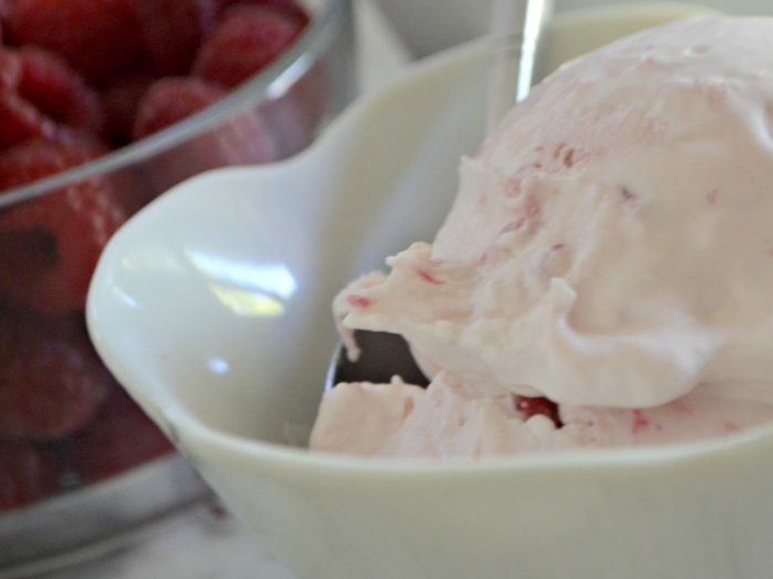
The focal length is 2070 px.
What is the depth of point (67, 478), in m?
0.269
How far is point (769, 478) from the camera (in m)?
0.185
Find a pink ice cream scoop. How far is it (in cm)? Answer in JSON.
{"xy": [685, 248], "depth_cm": 21.2}
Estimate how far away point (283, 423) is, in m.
0.248
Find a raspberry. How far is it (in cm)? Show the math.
Position in the image: (44, 227)
Endpoints: (36, 311), (51, 142)
Size in the image = √((51 - 36)² + (311 - 142)²) = 170 px
Physical size ≈ 2.1 cm
Depth = focal length · physical size / size in the image = 2070 · 2.1 / 170 = 25.6 cm
